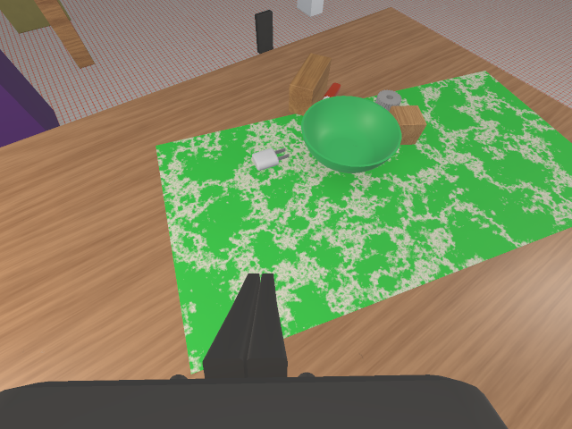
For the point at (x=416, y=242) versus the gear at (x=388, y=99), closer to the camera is the point at (x=416, y=242).
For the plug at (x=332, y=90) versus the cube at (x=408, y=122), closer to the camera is the cube.
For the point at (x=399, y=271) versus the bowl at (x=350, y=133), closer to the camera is the point at (x=399, y=271).
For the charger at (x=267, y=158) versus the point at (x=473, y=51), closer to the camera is the charger at (x=267, y=158).
